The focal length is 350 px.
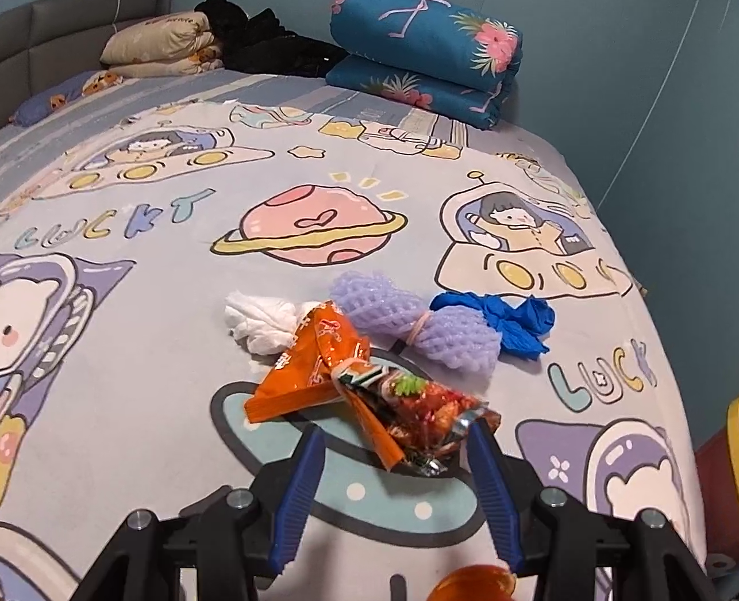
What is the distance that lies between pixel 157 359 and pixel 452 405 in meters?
0.19

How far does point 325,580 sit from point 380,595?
28 millimetres

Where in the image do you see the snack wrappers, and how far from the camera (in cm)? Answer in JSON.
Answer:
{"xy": [372, 394], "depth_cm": 16.0}

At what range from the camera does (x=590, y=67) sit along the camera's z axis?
106.1cm

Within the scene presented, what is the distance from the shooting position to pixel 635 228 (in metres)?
1.08

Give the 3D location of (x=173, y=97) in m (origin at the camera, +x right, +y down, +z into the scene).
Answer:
(-0.635, -0.672, 0.874)

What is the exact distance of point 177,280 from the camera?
0.26 metres

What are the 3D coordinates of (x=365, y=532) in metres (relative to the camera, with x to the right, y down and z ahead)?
(-0.004, 0.116, 0.151)

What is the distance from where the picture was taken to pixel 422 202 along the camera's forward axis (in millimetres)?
432

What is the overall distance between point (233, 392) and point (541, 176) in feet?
2.07

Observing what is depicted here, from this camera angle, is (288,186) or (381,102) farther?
(381,102)

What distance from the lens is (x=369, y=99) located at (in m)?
1.04

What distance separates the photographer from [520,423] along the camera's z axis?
216 millimetres

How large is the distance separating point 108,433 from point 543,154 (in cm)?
129.7

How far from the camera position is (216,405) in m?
0.19

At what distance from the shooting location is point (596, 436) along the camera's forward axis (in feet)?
0.70

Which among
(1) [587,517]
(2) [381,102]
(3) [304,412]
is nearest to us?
(1) [587,517]

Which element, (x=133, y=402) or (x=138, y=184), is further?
(x=138, y=184)
